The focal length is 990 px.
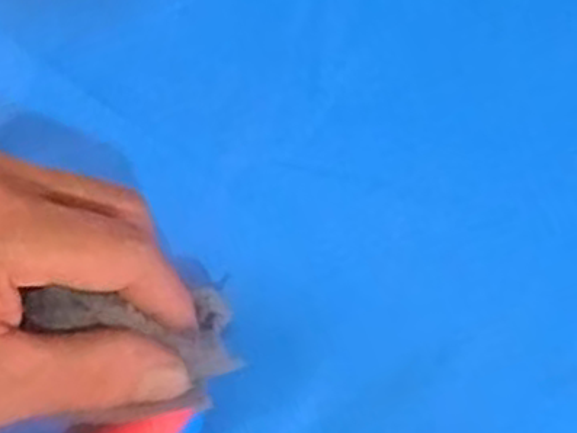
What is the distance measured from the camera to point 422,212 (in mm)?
378

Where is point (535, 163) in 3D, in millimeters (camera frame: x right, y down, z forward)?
(96, -21, 386)

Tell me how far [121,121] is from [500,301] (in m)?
0.160

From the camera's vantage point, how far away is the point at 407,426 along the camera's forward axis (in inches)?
13.82

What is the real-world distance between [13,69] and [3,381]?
0.486 ft

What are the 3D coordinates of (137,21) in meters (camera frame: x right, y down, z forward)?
(-0.061, -0.078, 0.398)

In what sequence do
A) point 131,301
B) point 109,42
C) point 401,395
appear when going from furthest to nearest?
point 109,42 > point 401,395 > point 131,301

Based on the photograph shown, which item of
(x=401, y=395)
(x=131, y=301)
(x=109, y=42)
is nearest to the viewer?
(x=131, y=301)

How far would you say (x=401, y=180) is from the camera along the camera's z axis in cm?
38.2

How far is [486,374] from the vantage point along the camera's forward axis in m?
0.359

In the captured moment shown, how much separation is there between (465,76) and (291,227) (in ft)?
0.310

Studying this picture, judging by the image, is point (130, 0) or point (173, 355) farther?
point (130, 0)

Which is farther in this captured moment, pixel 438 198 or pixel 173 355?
pixel 438 198

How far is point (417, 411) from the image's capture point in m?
0.353

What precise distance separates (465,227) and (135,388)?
0.143m

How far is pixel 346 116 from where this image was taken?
39.0 cm

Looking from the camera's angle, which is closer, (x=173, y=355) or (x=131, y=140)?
(x=173, y=355)

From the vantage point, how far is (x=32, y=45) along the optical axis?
1.293 ft

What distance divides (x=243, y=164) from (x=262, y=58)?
4.5 centimetres

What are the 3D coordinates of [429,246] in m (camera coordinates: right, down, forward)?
(0.053, 0.011, 0.374)

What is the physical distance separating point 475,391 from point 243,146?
0.128 meters

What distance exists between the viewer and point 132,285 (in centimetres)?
30.1

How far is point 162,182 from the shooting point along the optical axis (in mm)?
377
